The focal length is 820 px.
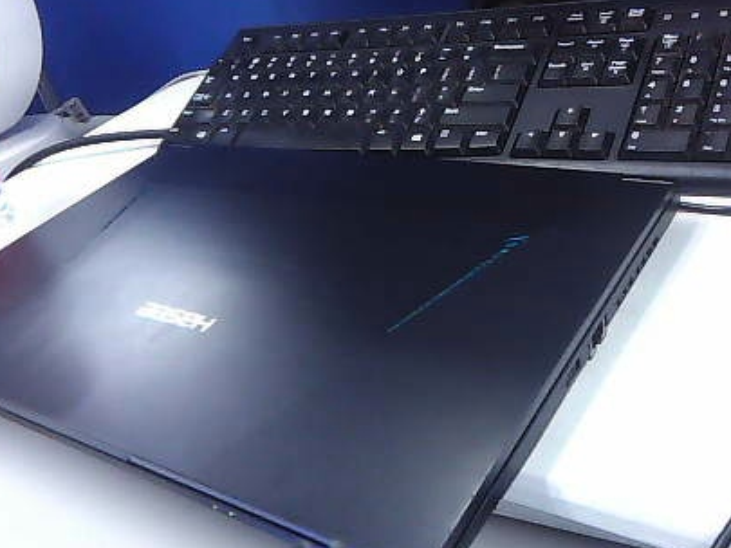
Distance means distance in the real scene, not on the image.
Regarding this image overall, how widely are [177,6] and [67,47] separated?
0.656 ft

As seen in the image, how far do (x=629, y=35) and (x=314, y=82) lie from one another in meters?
0.224

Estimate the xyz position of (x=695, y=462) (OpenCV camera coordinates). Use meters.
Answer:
(0.111, 0.063, 0.277)

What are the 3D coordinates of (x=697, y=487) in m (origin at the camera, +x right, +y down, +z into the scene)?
(0.108, 0.070, 0.269)

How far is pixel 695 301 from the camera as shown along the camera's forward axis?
348 millimetres

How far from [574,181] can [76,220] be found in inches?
11.88

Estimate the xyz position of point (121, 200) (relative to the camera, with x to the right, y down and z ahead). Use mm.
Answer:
(-154, -47, 525)

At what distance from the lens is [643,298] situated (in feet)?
1.175

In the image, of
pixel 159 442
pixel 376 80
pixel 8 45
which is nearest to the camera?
pixel 159 442

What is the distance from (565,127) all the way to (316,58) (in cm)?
22.5

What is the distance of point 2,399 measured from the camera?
36.4cm

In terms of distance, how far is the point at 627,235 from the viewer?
0.357 meters

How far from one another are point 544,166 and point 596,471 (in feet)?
0.621

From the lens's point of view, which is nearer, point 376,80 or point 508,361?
point 508,361

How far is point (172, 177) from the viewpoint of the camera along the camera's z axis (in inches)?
21.23

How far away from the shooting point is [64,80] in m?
1.007

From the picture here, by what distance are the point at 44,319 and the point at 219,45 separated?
504mm

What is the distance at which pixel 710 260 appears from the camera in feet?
1.212

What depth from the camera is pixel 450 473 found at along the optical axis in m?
0.267

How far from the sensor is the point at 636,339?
0.337 metres

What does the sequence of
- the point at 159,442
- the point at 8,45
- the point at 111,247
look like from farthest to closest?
the point at 8,45, the point at 111,247, the point at 159,442

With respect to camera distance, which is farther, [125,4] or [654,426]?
[125,4]
